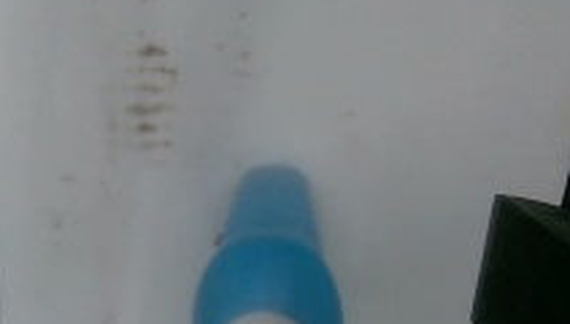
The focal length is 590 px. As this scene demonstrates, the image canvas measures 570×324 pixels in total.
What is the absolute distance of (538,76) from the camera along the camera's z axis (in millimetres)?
344

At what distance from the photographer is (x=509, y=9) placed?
1.111 ft

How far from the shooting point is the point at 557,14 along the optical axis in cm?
33.9

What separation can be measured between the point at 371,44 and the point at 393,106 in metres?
0.036

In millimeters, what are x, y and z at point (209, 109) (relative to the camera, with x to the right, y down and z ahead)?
(-45, -31, 344)

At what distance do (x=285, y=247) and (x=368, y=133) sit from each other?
0.536 ft

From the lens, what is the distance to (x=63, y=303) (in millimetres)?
361

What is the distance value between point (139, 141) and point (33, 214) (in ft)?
0.281

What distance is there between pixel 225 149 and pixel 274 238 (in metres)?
0.156

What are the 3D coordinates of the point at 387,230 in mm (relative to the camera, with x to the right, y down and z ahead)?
(58, 41, 356)

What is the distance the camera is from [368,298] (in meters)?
0.362

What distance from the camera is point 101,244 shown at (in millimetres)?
355

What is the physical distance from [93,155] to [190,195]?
0.214ft

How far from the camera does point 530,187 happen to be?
1.158 ft

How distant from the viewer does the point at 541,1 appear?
0.338m

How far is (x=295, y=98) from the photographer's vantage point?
13.54 inches

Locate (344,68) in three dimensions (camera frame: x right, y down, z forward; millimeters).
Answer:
(31, -51, 342)

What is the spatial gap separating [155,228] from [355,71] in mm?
149
